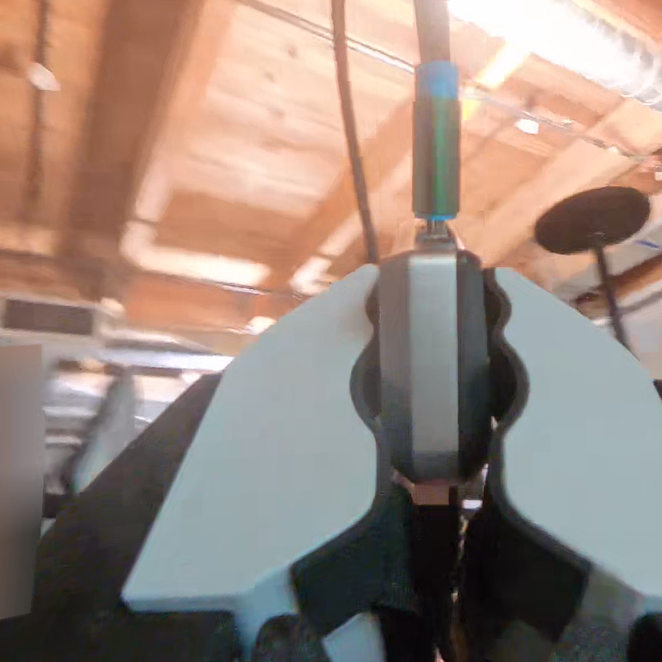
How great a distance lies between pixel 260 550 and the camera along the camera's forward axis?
0.071 meters

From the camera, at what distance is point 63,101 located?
3624 mm

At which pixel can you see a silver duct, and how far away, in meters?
(652, 79), 2.212 meters

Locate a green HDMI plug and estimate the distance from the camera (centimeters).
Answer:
(434, 140), 10.9 centimeters

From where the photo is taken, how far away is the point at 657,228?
3389 mm

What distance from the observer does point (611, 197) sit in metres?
1.720

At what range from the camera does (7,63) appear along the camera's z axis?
3372 millimetres

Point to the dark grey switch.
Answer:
(422,370)

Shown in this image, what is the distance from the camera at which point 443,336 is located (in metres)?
0.097

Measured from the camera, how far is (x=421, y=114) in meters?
0.109

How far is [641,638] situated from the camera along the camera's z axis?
0.192ft

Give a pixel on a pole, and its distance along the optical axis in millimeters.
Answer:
(591, 209), 1784 millimeters
